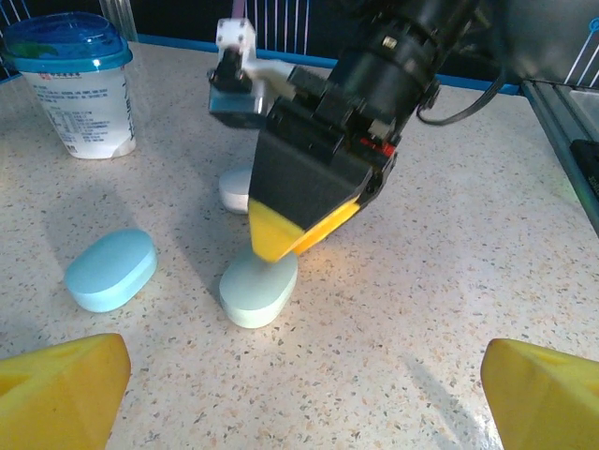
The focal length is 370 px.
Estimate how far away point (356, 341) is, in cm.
22.3
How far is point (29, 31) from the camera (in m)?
0.296
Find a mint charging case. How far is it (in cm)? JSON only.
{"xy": [105, 277], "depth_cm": 22.1}
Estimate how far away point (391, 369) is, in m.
0.211
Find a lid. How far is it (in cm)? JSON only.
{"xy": [61, 42], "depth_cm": 29.0}
